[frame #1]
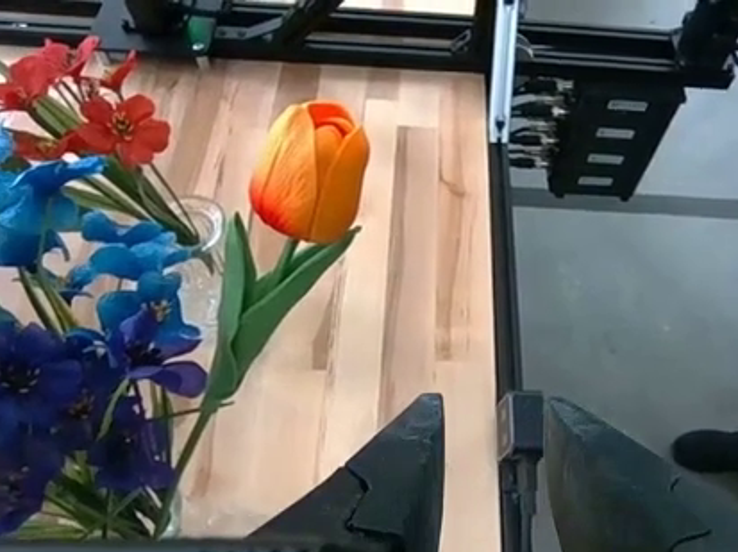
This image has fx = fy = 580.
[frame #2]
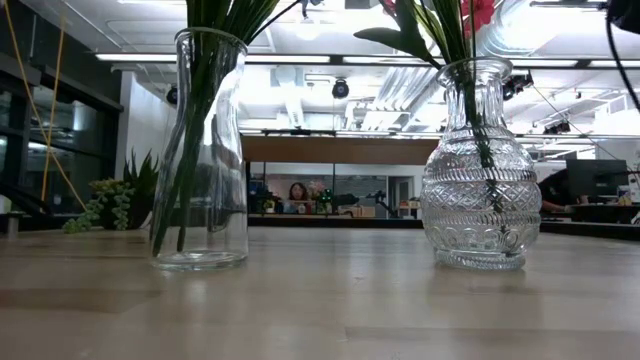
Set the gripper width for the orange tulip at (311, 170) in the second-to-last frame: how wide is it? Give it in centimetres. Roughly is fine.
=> about 3 cm
